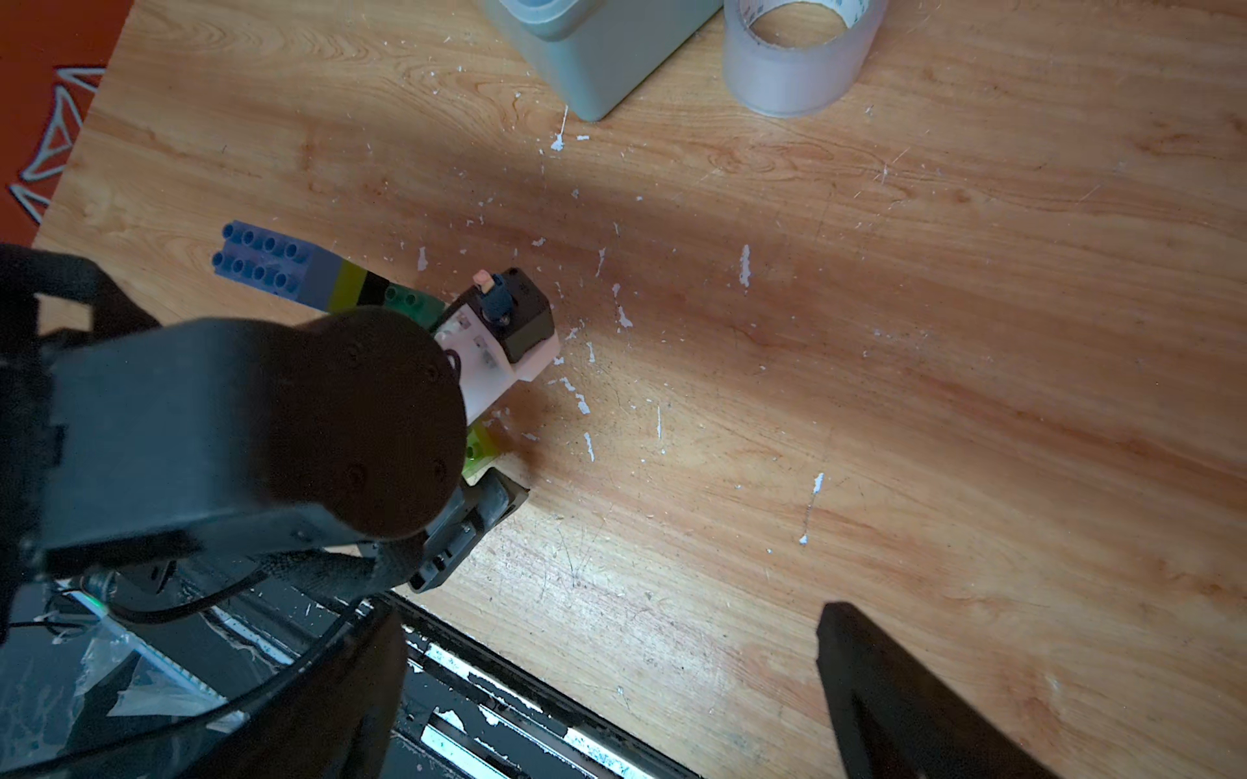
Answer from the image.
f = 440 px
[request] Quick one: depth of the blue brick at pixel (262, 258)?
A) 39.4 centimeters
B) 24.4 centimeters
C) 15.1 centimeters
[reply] B)
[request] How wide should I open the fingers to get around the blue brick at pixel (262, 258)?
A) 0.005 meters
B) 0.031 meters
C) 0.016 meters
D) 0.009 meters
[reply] B)
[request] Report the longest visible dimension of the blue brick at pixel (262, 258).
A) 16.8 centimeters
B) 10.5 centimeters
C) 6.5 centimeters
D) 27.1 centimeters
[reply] C)
